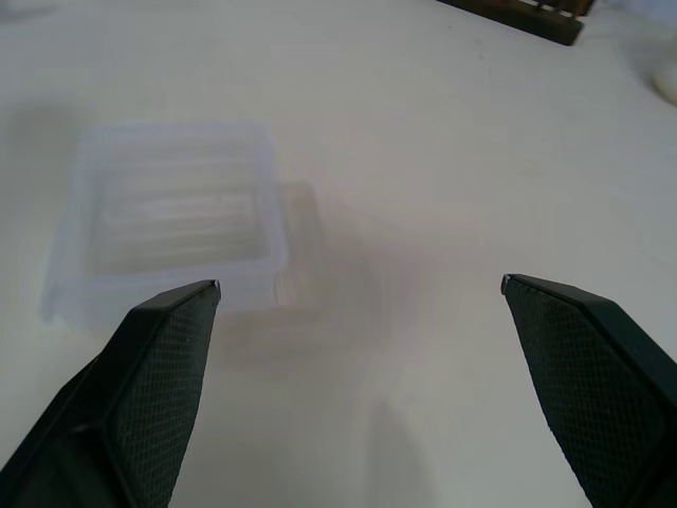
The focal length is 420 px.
| the spot at (625, 363) z-depth | 0.063 m |
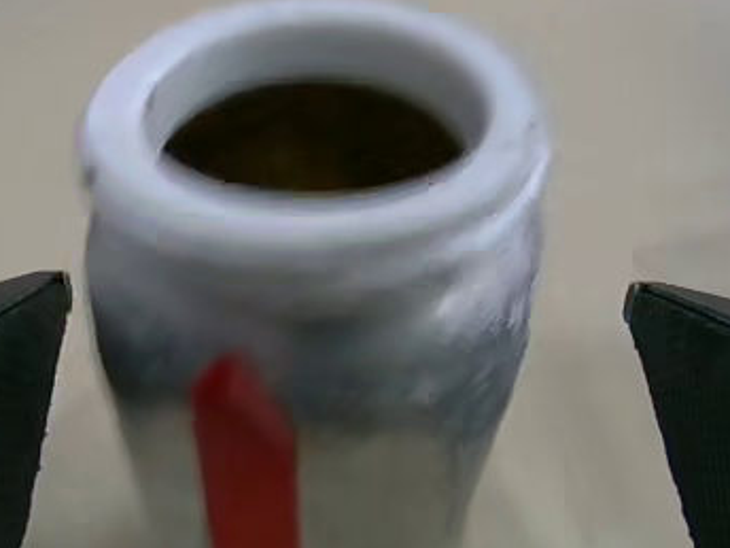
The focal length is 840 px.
| the spot at (355, 319) z-depth | 0.072 m |
